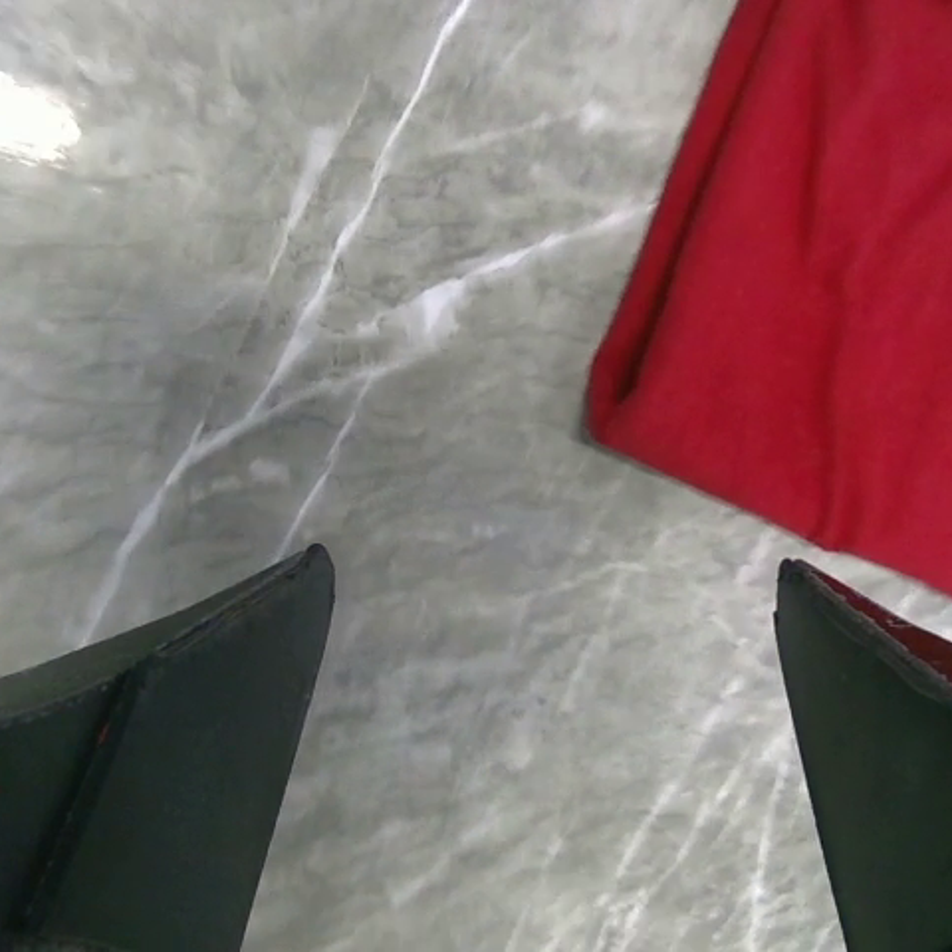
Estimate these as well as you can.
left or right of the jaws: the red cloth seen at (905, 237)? Right
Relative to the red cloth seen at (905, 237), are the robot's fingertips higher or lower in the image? Lower
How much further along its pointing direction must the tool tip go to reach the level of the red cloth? Roughly 15 centimetres
